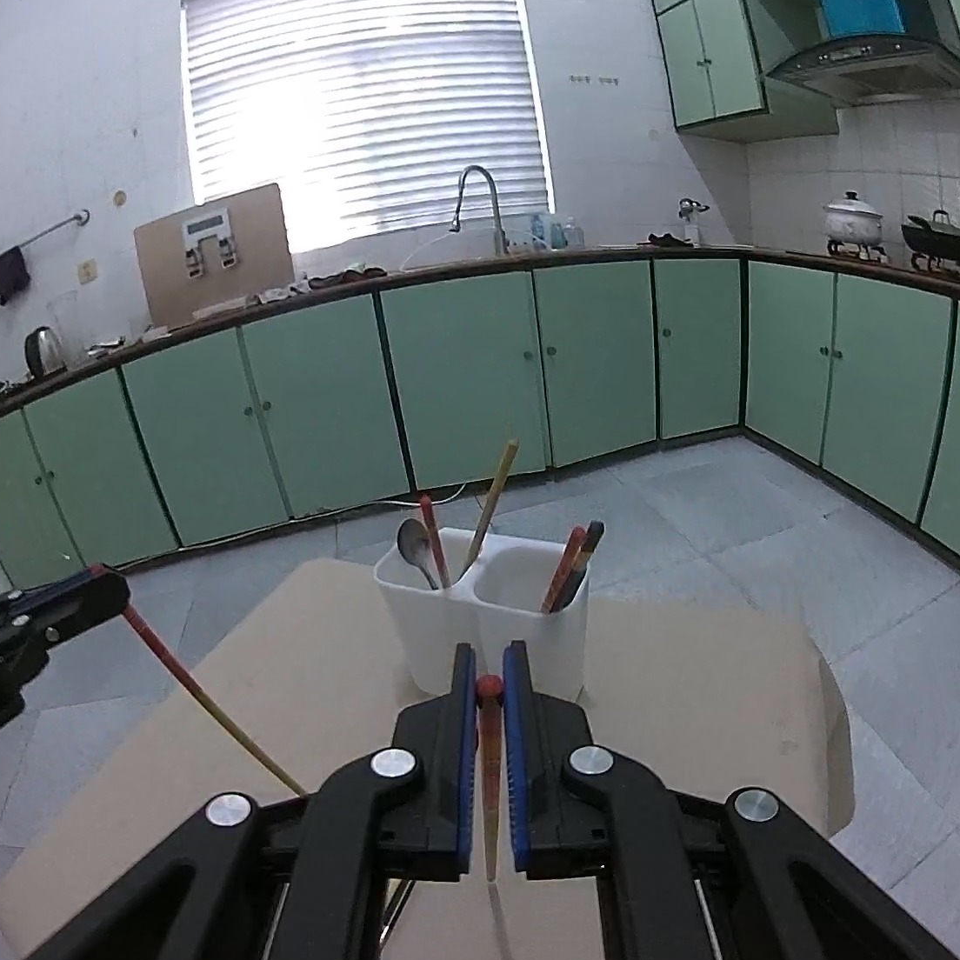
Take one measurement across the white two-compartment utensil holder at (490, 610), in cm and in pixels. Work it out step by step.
Physical span ≈ 14.3 cm
Edge pixels: (389, 610), (586, 619)
Span in pixels = √((586 - 389)² + (619 - 610)²) = 197 px
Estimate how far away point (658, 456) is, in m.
1.99
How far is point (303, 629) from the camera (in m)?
0.53
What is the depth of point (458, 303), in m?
1.55
